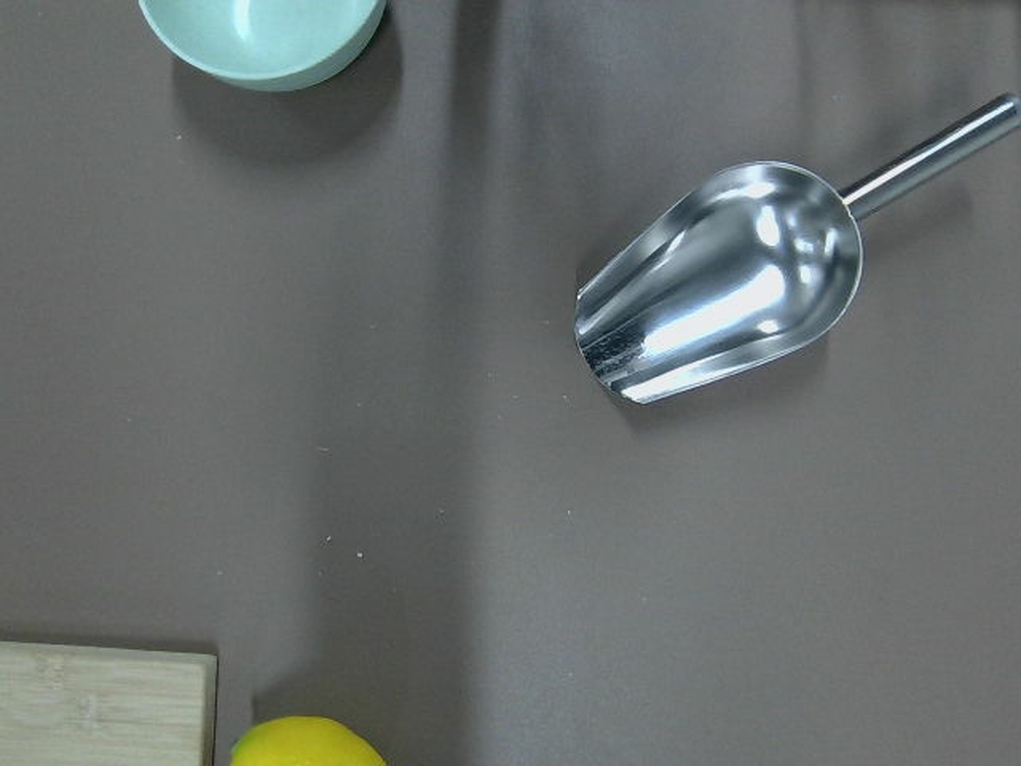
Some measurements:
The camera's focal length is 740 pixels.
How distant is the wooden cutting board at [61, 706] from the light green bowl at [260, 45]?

approx. 0.383 m

